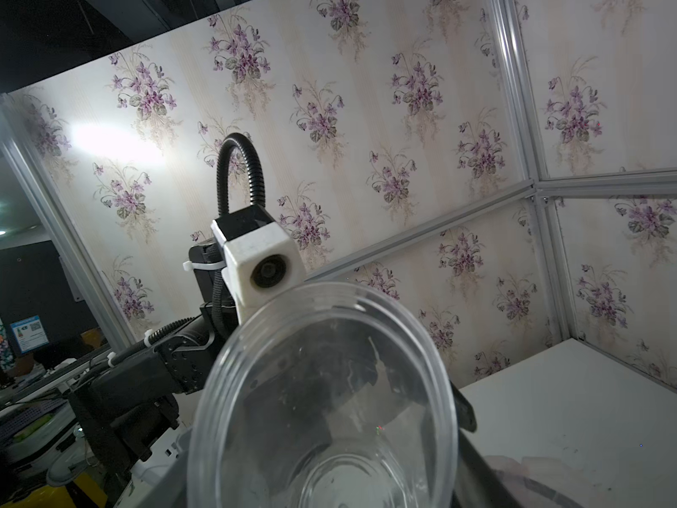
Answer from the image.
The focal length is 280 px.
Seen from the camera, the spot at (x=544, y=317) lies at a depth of 77.1 cm.
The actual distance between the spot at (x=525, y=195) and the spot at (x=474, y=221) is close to 12.3 cm.
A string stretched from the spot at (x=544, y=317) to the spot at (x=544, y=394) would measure 22.0 cm.
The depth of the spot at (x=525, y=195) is 67.7 cm.
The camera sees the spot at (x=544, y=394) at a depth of 62.4 cm.
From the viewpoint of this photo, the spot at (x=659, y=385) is 55.7 cm away.
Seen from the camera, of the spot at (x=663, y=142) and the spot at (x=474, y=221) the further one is the spot at (x=474, y=221).
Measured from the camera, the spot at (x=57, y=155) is 57.6 cm away.
